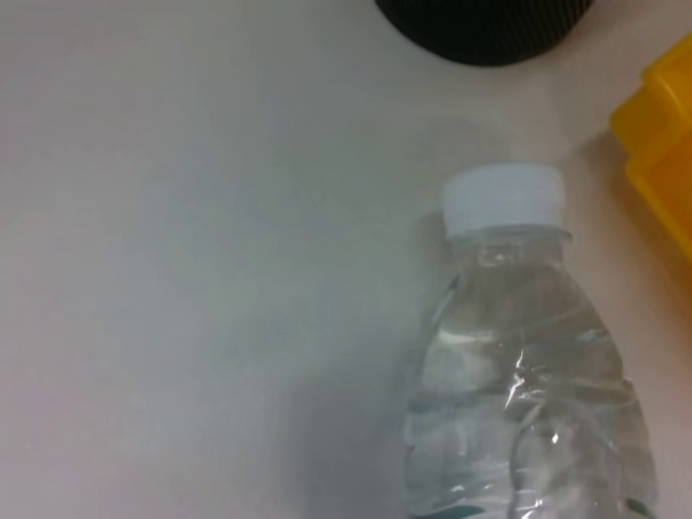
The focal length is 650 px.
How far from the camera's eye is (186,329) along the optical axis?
19.4 centimetres

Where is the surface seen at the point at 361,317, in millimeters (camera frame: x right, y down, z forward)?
(3, 17, 199)

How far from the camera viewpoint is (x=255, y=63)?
0.693ft

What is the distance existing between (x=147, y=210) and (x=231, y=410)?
6.5cm

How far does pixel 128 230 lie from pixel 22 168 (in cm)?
3.7

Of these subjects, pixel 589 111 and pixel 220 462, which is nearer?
pixel 220 462

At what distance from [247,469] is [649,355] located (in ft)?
0.416

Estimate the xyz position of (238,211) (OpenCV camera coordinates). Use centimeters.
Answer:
(-3.5, -1.5, 20.2)

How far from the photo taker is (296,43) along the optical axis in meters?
0.214

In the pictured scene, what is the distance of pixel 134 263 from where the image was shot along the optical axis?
0.196m

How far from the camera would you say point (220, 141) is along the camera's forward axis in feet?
0.674

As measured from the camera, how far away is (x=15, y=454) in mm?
184

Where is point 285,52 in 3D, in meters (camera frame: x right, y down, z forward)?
(-0.022, -0.067, 0.213)

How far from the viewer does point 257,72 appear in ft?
0.691

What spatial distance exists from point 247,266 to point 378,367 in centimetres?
5.0

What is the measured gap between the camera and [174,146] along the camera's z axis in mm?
204

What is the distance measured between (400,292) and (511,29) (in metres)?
0.085

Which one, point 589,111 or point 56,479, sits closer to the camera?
point 56,479

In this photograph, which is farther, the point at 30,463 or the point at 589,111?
the point at 589,111

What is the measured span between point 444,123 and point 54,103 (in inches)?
4.80

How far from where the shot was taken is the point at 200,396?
0.191m
